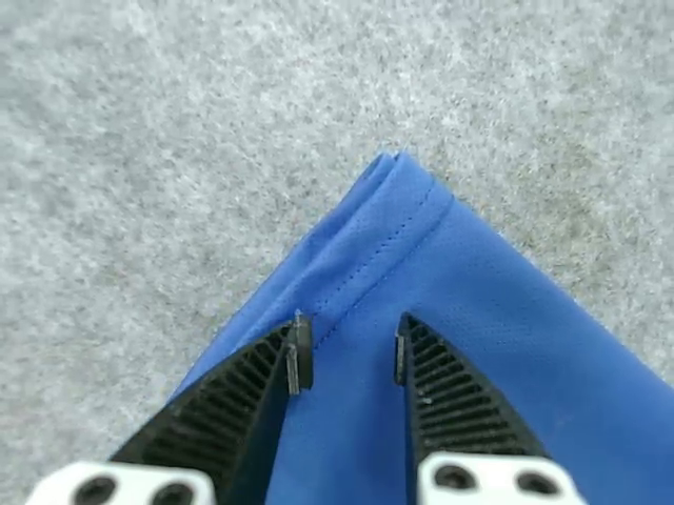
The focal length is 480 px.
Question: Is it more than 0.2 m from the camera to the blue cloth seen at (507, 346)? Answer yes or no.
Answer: No

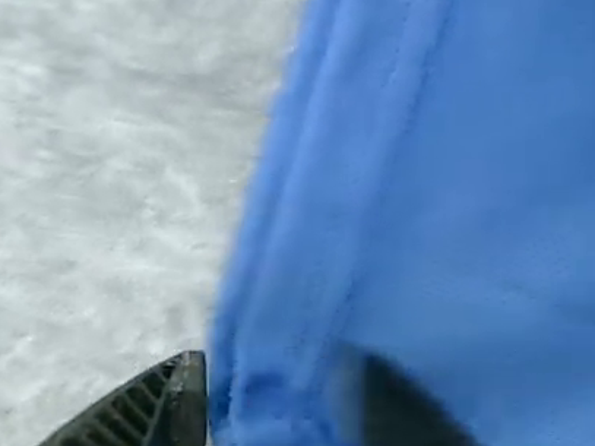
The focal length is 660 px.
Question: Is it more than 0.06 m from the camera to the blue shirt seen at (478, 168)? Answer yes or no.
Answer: Yes

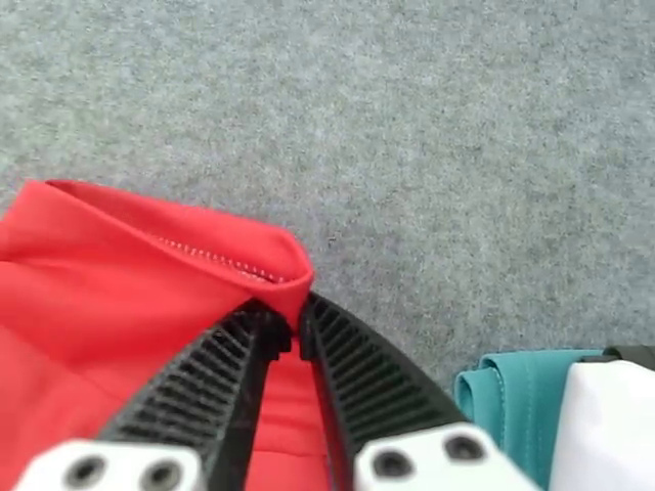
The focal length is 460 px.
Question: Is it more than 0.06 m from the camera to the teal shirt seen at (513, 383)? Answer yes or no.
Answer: Yes

